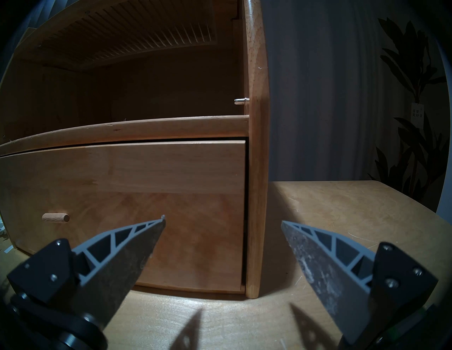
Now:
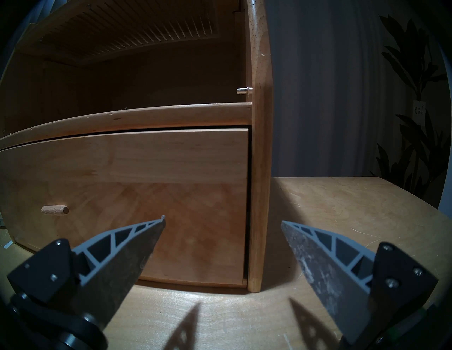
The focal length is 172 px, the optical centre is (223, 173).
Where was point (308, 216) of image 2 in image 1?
[305, 221]
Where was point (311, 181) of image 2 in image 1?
[310, 186]
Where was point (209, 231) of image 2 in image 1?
[207, 240]
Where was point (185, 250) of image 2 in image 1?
[184, 258]
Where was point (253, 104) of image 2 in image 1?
[250, 116]
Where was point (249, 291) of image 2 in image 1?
[247, 297]
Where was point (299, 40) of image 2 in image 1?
[298, 44]
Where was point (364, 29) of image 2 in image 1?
[362, 32]
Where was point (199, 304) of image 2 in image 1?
[198, 310]
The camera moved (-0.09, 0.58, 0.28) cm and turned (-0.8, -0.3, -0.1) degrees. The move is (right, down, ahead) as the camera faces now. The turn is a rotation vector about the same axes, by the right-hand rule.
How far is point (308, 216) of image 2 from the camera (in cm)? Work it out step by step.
Same point in image 1: (305, 221)
Lens distortion: small
With the camera's turn undone = (305, 221) rotated by (0.8, 0.3, 0.1) degrees = (306, 219)
Parallax in y = 219 - 216 = 3 px, too small to triangulate
Estimated depth ≈ 29.1 cm
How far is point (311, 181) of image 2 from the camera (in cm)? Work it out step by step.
Same point in image 1: (310, 186)
Lens distortion: small
With the camera's turn undone = (310, 186) rotated by (0.8, 0.3, 0.1) degrees = (311, 184)
Parallax in y = 184 - 181 = 3 px, too small to triangulate
Estimated depth ≈ 45.4 cm
